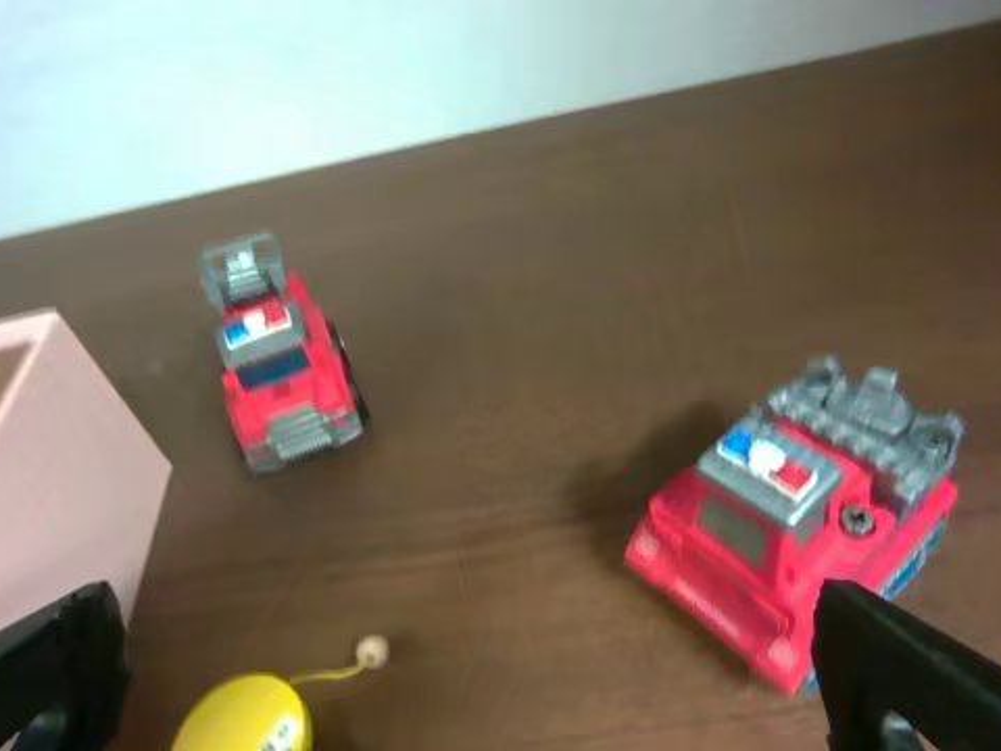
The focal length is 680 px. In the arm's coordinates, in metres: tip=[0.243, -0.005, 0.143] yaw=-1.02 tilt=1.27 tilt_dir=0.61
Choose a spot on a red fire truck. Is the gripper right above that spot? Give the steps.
Red fire truck: at (812, 501)
Spot straight below the gripper: below the image
Offset right in the image ≈ 0.083 m
Offset up in the image ≈ 0.063 m
Image right, in the arm's axes = (cos(yaw), sin(yaw)) = (cos(-1.02), sin(-1.02)) = (0.523, -0.852)
Image up, in the arm's axes = (-sin(yaw), cos(yaw)) = (0.852, 0.523)
Move = offset right × image right + offset up × image up = 0.083 × (0.523, -0.852) + 0.063 × (0.852, 0.523) = (0.097, -0.038) m
Target = tip + move = (0.243, -0.005) + (0.097, -0.038) = (0.340, -0.043) m
Distance to move = √(0.097² + (-0.038)²) = 0.104 m
Lined up (within 0.02 m)? 0.104 ≥ 0.02, so no
